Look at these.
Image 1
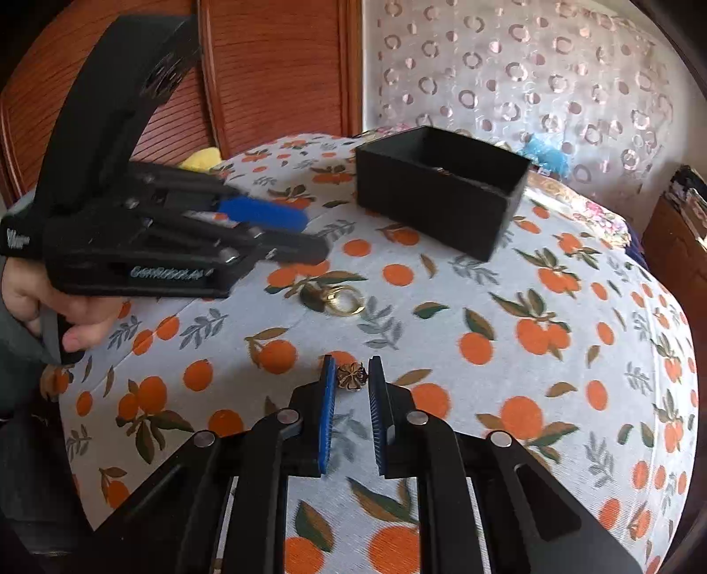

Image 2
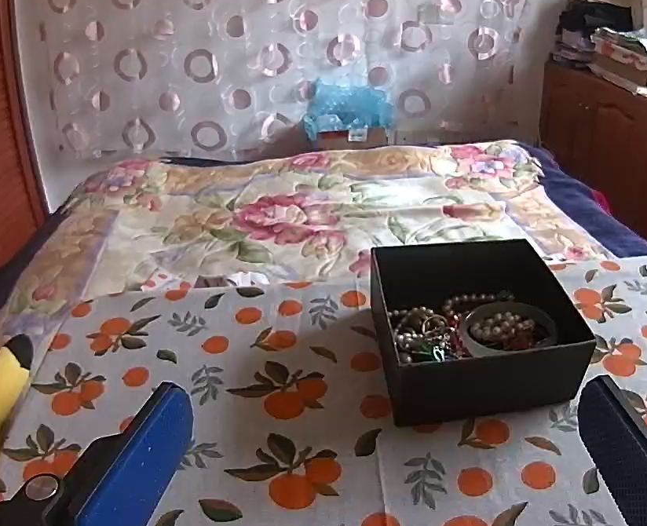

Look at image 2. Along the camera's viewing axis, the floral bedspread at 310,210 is 121.2 centimeters out.
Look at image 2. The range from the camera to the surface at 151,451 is 9.5 centimeters.
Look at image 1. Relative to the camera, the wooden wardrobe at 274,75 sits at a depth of 75.2 centimeters.
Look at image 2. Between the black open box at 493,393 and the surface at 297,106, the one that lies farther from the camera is the surface at 297,106.
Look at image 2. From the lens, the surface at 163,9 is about 177.7 centimeters away.
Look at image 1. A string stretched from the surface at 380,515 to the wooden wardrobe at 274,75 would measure 119.4 centimeters.
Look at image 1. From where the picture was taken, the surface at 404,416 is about 8.0 centimeters away.
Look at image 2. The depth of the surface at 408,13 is 190.3 centimeters.
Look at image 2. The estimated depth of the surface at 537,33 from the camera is 195.7 centimeters.
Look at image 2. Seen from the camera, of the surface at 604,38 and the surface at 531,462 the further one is the surface at 604,38.
